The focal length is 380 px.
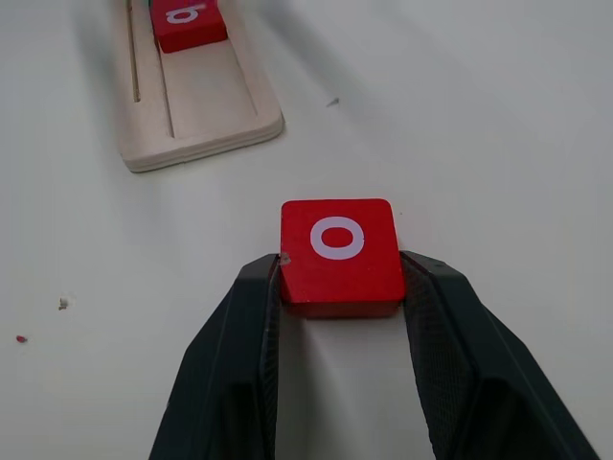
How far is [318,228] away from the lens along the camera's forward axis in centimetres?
10.2

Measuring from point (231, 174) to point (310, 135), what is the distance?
1.51 inches

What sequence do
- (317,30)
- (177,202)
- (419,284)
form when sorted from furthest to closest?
(317,30), (177,202), (419,284)

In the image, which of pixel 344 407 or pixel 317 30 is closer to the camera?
pixel 344 407

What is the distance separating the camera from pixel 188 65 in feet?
0.608

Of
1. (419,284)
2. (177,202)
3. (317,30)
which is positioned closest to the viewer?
(419,284)

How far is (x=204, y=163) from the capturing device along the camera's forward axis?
156mm

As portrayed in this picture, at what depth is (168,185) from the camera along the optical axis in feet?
0.496

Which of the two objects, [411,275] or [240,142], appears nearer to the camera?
[411,275]

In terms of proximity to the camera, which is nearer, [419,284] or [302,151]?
[419,284]

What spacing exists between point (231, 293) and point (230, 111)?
0.115m

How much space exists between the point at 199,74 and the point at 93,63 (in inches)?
2.52

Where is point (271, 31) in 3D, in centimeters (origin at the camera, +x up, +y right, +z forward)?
(11.0, -1.7, 20.7)

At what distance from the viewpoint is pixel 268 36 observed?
0.669 ft

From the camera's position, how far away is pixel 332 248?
0.323ft

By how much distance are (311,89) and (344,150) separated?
43 millimetres

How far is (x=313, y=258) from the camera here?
0.318 ft

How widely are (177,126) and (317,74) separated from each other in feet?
0.238

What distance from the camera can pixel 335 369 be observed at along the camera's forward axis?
0.357 ft

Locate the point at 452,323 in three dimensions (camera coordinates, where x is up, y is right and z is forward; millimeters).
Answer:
(-16, 27, 67)

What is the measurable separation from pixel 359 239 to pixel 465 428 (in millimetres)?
50

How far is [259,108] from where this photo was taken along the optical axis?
0.533 feet

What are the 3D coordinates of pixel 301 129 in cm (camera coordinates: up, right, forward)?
(4.4, 0.0, 16.4)
